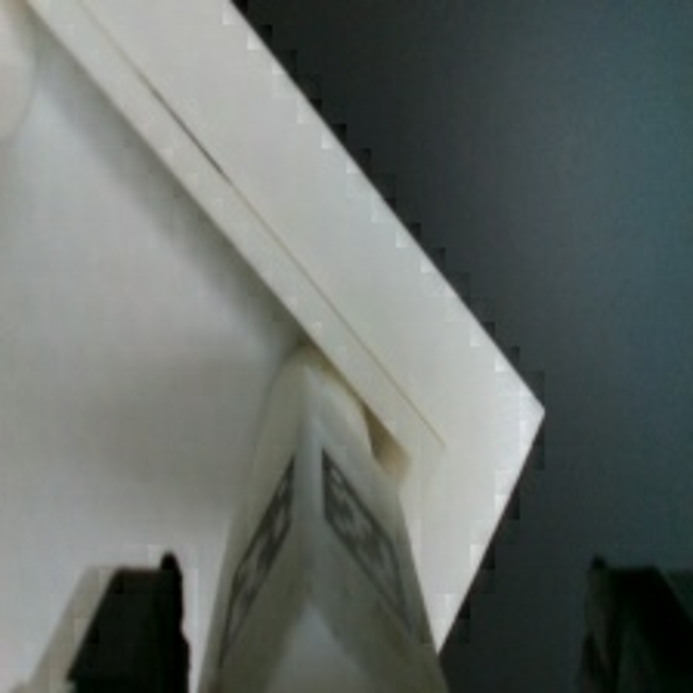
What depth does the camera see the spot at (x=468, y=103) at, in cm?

Approximately 15.0 cm.

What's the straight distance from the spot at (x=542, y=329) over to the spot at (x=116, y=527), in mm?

Around 140 mm, point to point.

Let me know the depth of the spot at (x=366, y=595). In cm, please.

I'd estimate 7.9 cm.

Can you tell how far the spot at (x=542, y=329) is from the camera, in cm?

That's 16.0 cm.

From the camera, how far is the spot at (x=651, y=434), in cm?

It's about 16.9 cm away.

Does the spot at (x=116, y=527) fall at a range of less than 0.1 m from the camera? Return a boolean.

false

